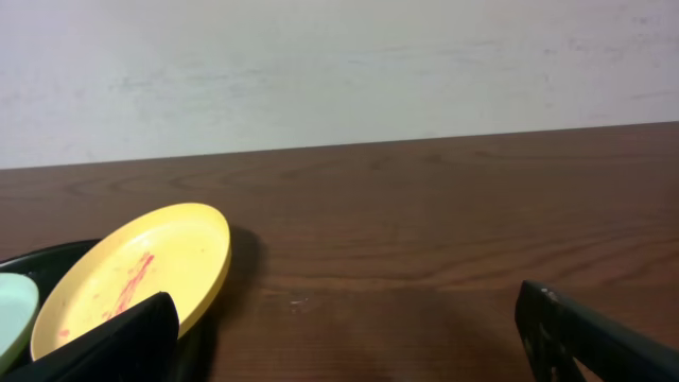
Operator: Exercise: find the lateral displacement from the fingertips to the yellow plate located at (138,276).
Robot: 200 mm to the left.
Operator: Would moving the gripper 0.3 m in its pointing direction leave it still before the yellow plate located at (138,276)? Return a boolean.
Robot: False
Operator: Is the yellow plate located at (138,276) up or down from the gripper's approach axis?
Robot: Down.
